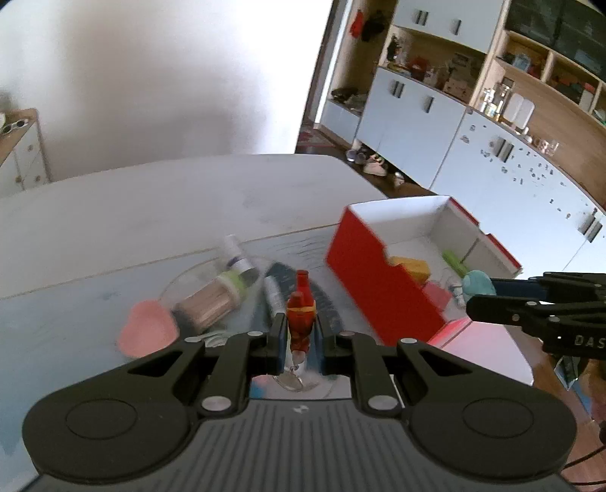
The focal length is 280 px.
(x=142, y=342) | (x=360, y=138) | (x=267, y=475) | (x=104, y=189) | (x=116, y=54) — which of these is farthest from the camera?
(x=360, y=138)

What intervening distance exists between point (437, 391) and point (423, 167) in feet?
7.986

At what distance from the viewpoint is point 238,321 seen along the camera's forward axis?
33.4 centimetres

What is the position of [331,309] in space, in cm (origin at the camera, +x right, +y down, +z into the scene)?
(3.6, 7.3, 38.1)

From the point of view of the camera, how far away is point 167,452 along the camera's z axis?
40 mm

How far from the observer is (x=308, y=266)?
16.99 inches

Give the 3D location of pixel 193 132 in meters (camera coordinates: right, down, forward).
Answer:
(-0.499, -0.551, 1.091)

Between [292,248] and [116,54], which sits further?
[116,54]

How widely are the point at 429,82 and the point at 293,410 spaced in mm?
2768

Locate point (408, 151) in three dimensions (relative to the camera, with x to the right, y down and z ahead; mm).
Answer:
(904, -920, 2223)

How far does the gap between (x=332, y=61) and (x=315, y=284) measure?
3.060m

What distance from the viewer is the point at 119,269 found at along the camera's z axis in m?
0.342

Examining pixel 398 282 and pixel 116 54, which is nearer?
pixel 398 282

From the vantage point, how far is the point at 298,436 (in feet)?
0.161

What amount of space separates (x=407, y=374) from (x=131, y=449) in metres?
0.079

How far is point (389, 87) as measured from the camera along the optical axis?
2.128 metres

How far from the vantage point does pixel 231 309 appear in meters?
0.317

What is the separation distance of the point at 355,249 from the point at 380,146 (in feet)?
7.982

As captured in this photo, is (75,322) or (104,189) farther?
(104,189)

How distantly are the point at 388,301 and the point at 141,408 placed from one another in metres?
0.322

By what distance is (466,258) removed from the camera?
493 millimetres

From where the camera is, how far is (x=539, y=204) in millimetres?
1389

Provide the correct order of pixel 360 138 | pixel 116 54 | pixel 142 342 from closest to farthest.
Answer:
pixel 142 342 → pixel 116 54 → pixel 360 138
